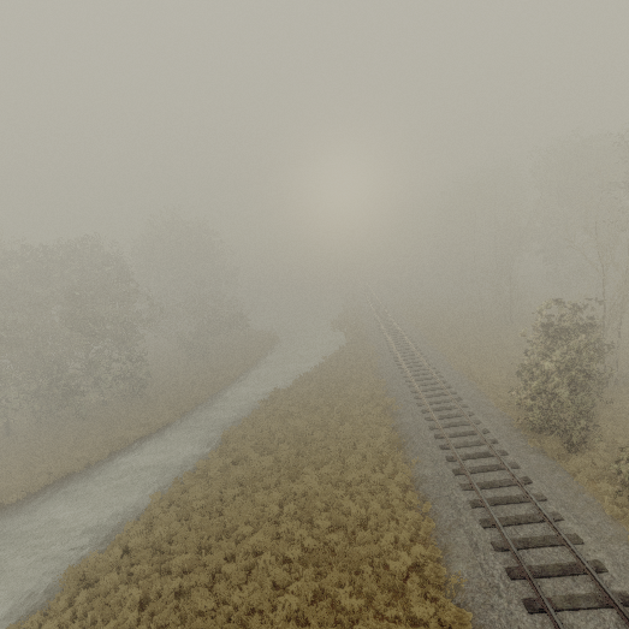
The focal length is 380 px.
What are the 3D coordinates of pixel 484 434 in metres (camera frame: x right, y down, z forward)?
(7.70, 5.50, 17.78)

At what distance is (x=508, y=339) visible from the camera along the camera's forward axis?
32300 mm

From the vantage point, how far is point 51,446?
2617 cm

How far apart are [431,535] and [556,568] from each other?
362 cm

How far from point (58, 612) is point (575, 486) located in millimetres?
18373

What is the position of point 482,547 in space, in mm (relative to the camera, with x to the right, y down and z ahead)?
(5129, 7150, 11899)

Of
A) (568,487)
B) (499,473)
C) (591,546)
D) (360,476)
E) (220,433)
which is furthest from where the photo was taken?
(220,433)

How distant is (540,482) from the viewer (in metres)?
14.4

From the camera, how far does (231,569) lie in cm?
1301

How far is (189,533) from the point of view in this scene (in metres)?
15.3

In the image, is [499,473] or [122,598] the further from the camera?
[499,473]

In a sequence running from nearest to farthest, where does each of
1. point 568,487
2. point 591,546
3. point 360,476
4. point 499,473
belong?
point 591,546
point 568,487
point 499,473
point 360,476

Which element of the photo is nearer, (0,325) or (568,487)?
(568,487)

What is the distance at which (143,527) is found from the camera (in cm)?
1579

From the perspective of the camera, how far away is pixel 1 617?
1302cm

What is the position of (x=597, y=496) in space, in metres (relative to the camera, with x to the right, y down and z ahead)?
(9.99, 6.46, 13.96)

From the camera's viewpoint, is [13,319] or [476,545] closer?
[476,545]

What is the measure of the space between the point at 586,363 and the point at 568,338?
1.95 meters

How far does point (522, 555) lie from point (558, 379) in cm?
778
